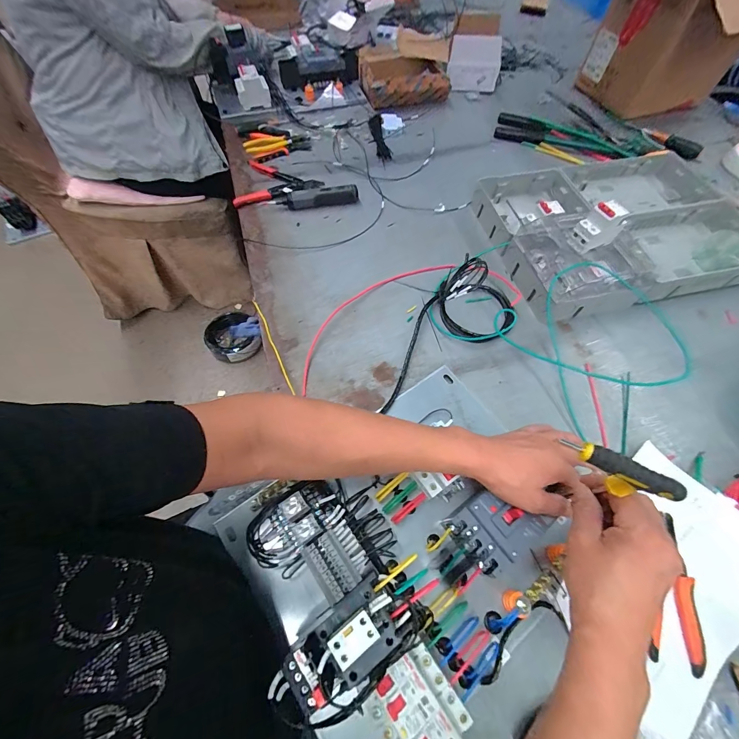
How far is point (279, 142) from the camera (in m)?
0.828
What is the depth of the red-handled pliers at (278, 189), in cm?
77.6
